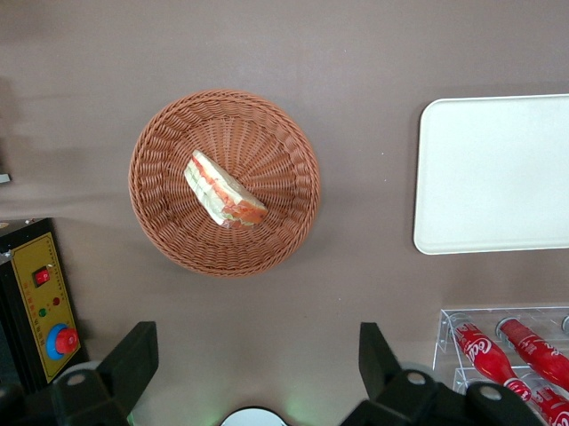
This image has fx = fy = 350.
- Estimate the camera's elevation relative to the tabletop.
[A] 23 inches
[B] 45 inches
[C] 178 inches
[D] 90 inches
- [A]
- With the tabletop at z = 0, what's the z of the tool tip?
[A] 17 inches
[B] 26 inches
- [A]
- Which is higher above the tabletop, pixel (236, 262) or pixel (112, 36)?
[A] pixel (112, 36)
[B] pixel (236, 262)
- [B]
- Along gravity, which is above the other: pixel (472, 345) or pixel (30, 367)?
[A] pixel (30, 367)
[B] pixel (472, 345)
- [A]
